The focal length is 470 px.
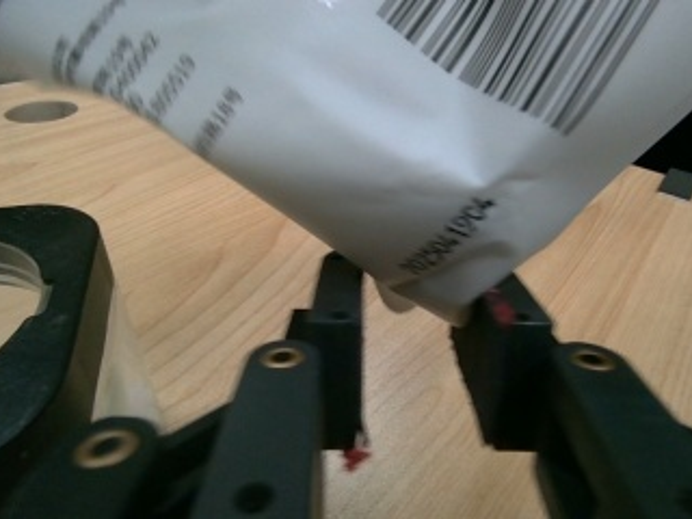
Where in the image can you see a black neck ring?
(68,282)

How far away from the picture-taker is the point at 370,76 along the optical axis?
0.217 ft

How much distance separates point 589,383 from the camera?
0.210ft

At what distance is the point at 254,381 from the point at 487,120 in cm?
5.0

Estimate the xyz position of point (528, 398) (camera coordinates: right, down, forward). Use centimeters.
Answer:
(3.0, 2.3, 7.6)

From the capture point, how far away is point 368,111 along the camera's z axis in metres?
0.067

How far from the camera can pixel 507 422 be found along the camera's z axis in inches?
3.03

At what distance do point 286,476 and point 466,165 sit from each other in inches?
1.87

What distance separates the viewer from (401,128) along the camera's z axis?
6.7 cm

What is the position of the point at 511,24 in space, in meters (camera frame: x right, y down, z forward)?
(0.023, -0.032, 0.063)

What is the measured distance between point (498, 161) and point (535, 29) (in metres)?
0.018

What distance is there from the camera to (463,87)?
6.6 centimetres

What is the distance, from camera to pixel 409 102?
67mm

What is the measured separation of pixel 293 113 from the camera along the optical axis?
68 mm
